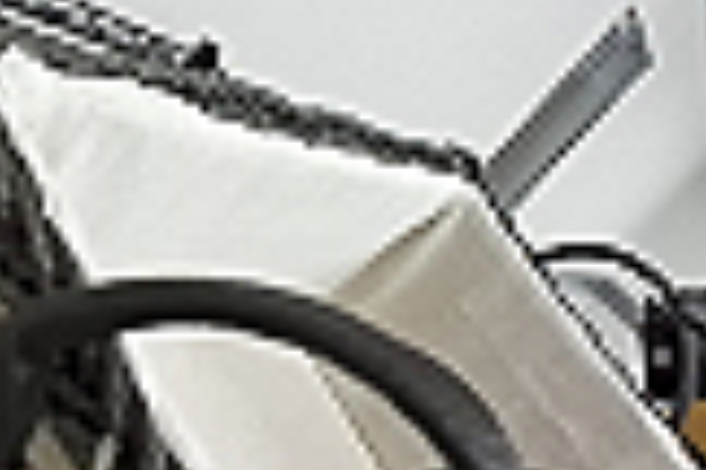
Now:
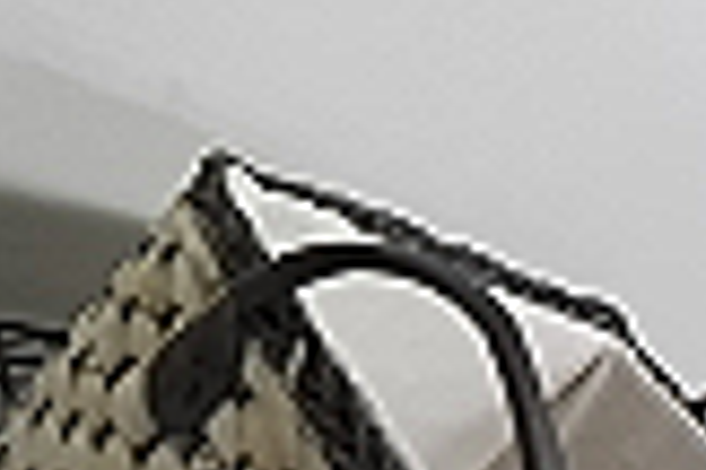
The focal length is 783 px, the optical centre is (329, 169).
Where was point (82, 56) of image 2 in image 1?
out of view
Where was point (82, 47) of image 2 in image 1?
out of view
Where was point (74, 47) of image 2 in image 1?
out of view
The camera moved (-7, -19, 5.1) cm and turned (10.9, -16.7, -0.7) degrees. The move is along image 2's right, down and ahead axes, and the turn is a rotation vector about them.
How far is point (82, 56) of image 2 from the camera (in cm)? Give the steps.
In image 1: out of view, so can't triangulate
Depth ~ 40.4 cm
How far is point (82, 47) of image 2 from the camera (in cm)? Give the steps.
In image 1: out of view, so can't triangulate
Depth ~ 40.2 cm
